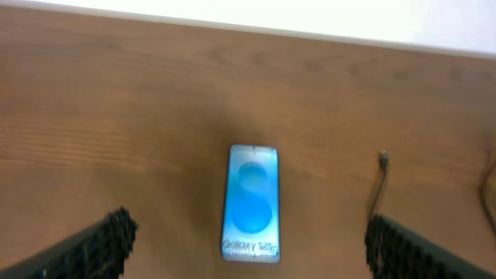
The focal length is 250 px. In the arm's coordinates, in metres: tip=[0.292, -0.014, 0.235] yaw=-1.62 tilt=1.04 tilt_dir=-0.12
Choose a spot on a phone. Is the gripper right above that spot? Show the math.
Phone: at (250, 232)
Where the gripper would land: (221, 278)
Gap right in the picture: about 0.033 m
Gap up in the picture: about 0.054 m
Picture right, in the arm's axes = (cos(yaw), sin(yaw)) = (cos(-1.62), sin(-1.62)) = (-0.049, -0.999)
Picture up, in the arm's axes = (-sin(yaw), cos(yaw)) = (0.999, -0.049)
Move = gap right * picture right + gap up * picture up = 0.033 * (-0.049, -0.999) + 0.054 * (0.999, -0.049) = (0.052, -0.036) m
Goal = tip + move = (0.292, -0.014) + (0.052, -0.036) = (0.344, -0.050) m
Distance to move = sqrt(0.052^2 + (-0.036)^2) = 0.063 m
Lined up (within 0.02 m)? 0.063 >= 0.02, so no
